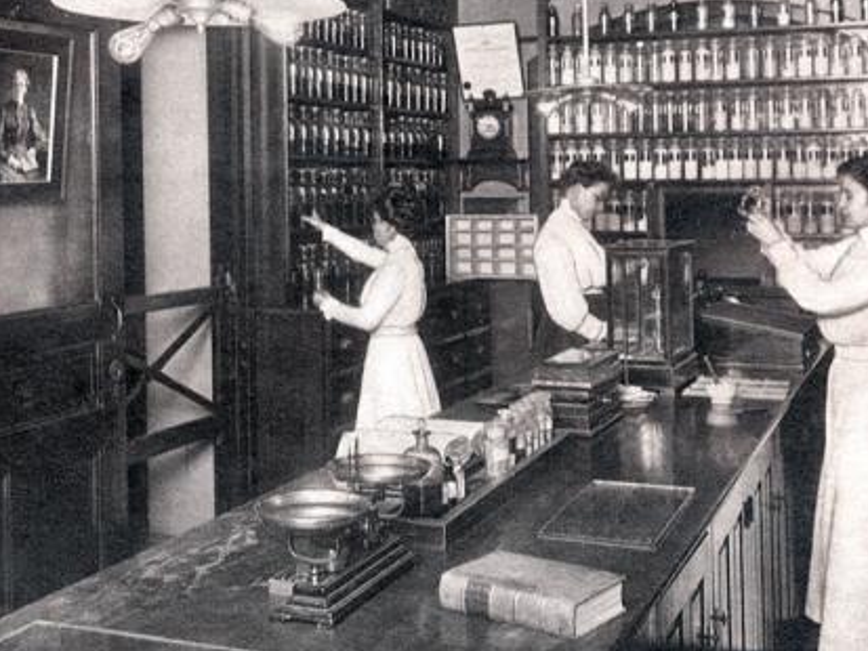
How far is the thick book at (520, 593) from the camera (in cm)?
213.7
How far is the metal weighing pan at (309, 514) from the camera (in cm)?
221.9
